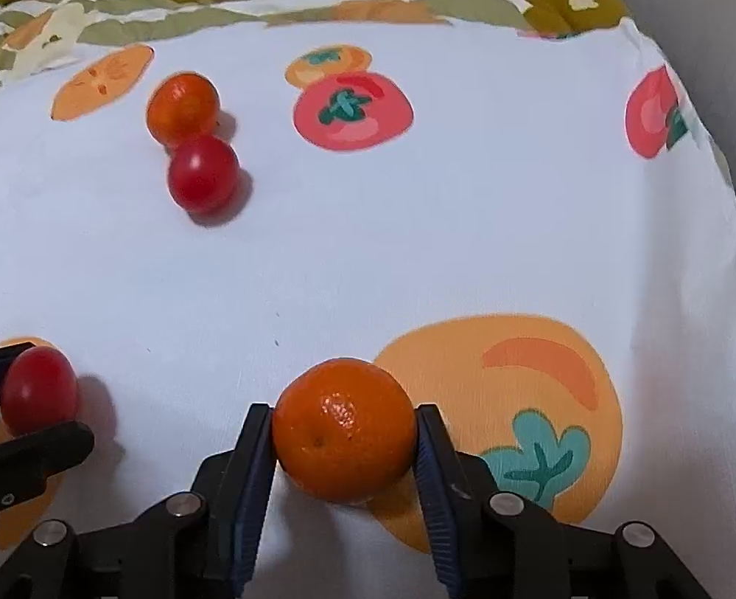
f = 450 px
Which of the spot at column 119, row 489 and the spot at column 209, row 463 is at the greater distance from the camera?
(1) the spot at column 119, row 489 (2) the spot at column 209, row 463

(1) the spot at column 119, row 489

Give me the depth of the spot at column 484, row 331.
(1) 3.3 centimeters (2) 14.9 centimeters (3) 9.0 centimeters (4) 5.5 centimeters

(2) 14.9 centimeters

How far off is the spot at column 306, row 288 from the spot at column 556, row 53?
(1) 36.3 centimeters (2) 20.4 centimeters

(2) 20.4 centimeters

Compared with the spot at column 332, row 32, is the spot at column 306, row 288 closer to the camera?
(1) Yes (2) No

(1) Yes

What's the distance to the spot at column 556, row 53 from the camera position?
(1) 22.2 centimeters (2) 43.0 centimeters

(1) 22.2 centimeters

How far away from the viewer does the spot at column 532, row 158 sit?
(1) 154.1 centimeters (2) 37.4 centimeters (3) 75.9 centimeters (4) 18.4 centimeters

(4) 18.4 centimeters

